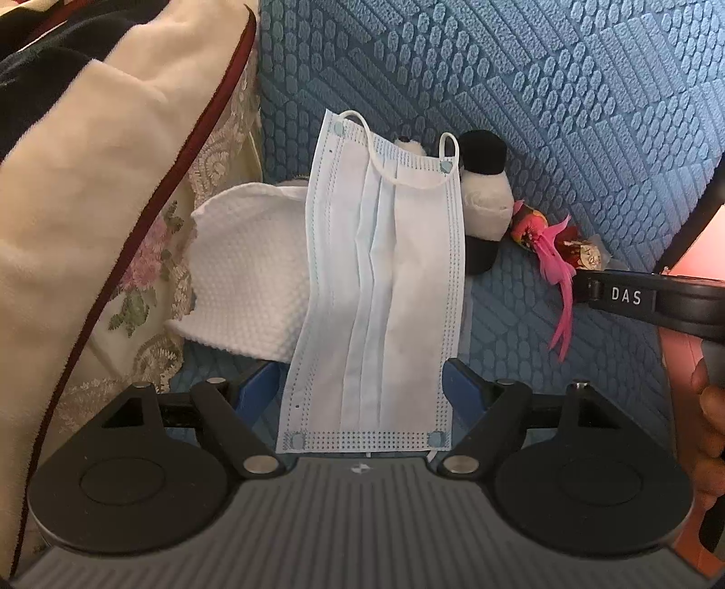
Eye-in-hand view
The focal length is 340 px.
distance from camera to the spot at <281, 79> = 7.4 inches
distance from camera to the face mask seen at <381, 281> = 6.9 inches
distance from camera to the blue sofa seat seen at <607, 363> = 7.6 inches
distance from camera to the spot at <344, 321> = 6.5 inches
